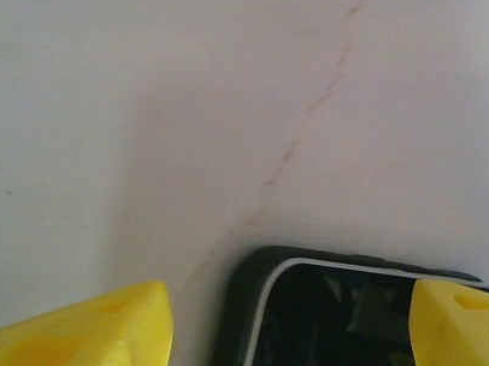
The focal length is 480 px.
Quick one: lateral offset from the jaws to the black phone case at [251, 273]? left 0.010 m
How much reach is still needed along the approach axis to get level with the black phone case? 0.029 m
